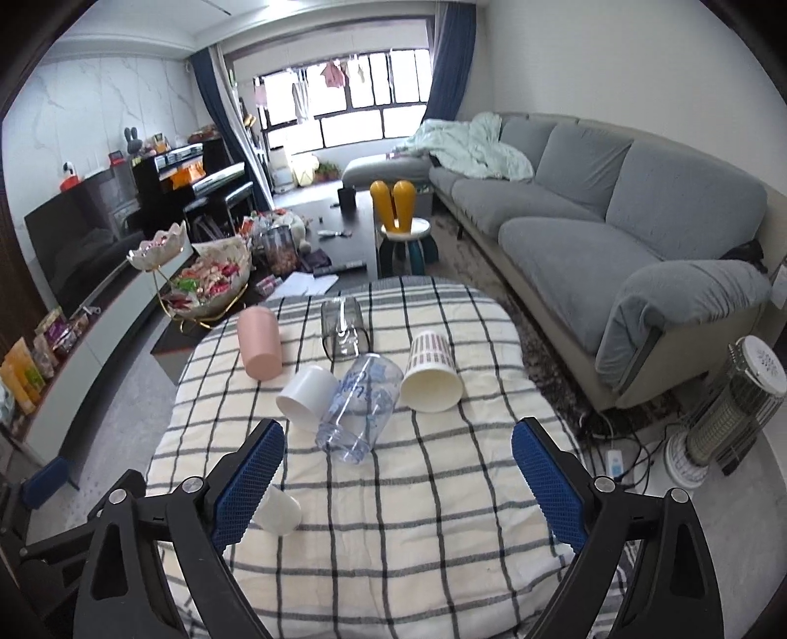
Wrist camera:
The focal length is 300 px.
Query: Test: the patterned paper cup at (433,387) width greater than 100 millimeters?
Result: No.
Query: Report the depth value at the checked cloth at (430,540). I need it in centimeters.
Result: I'd say 24.8 centimeters.
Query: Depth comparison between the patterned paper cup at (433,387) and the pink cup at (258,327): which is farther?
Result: The pink cup is further.
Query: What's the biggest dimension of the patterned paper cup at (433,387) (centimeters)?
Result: 10.0 centimeters.
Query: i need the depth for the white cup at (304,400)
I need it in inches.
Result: Roughly 12.7 inches from the viewpoint.
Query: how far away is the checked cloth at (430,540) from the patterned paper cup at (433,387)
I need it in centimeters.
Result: I get 17.2 centimeters.
